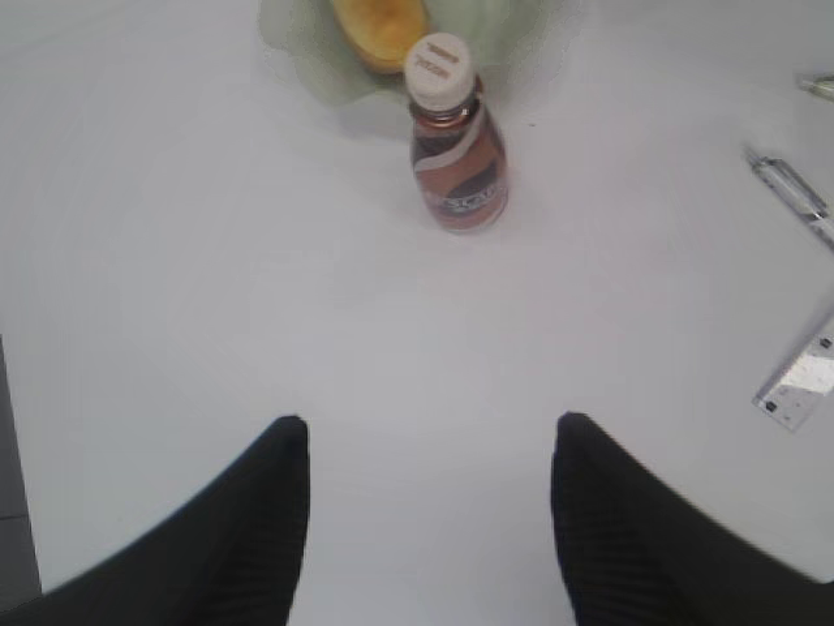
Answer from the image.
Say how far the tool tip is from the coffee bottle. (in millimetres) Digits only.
248
